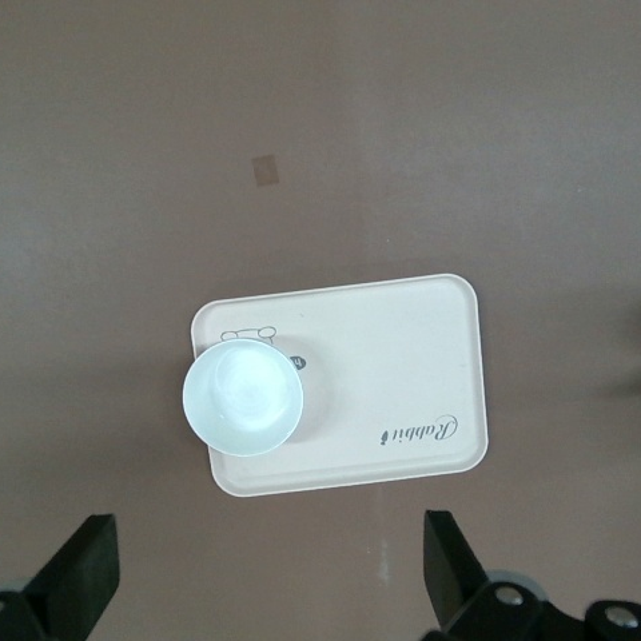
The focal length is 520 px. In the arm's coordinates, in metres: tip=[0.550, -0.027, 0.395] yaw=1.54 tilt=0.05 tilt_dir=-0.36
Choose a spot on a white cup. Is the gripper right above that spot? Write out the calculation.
White cup: at (243, 399)
Where the gripper would land: (303, 333)
Gap right in the image ≈ -0.065 m
Gap up in the image ≈ -0.069 m
Image right, in the arm's axes = (cos(yaw), sin(yaw)) = (cos(1.54), sin(1.54)) = (0.031, 1.000)
Image up, in the arm's axes = (-sin(yaw), cos(yaw)) = (-1.000, 0.031)
Move = gap right × image right + gap up × image up = -0.065 × (0.031, 1.000) + (-0.069) × (-1.000, 0.031) = (0.067, -0.067) m
New position = tip + move = (0.550, -0.027) + (0.067, -0.067) = (0.617, -0.094) m
Distance to move = √(0.067² + (-0.067)²) = 0.095 m
Lined up (within 0.02 m)? 0.095 ≥ 0.02, so no
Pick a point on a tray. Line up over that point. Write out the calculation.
Tray: at (383, 353)
Where the gripper would land: (303, 333)
Gap right in the image ≈ 0.087 m
Gap up in the image ≈ -0.023 m
Image right, in the arm's axes = (cos(yaw), sin(yaw)) = (cos(1.54), sin(1.54)) = (0.031, 1.000)
Image up, in the arm's axes = (-sin(yaw), cos(yaw)) = (-1.000, 0.031)
Move = gap right × image right + gap up × image up = 0.087 × (0.031, 1.000) + (-0.023) × (-1.000, 0.031) = (0.026, 0.086) m
New position = tip + move = (0.550, -0.027) + (0.026, 0.086) = (0.576, 0.059) m
Distance to move = √(0.026² + 0.086²) = 0.090 m
Lined up before the move (within 0.02 m)? 0.090 ≥ 0.02, so no
